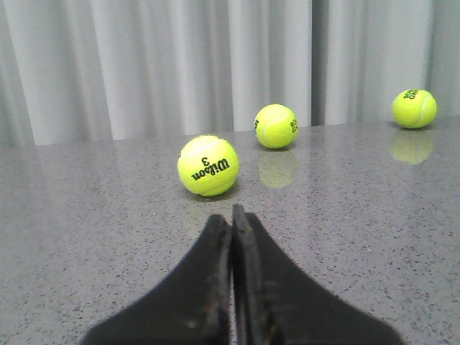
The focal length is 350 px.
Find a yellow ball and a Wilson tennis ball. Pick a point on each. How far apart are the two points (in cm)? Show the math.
Yellow ball: pixel (208, 163), depth ≈ 36.9 cm
Wilson tennis ball: pixel (275, 123), depth ≈ 52.0 cm
Offset in the image plane ≈ 10.5 cm
Depth offset = 52.0 - 36.9 = 15.1 cm
Distance = sqrt(offset in the image plane^2 + depth offset^2) = sqrt(10.5^2 + 15.1^2) = 18.4 cm
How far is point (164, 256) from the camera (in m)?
0.293
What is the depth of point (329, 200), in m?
0.372
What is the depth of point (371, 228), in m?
0.315
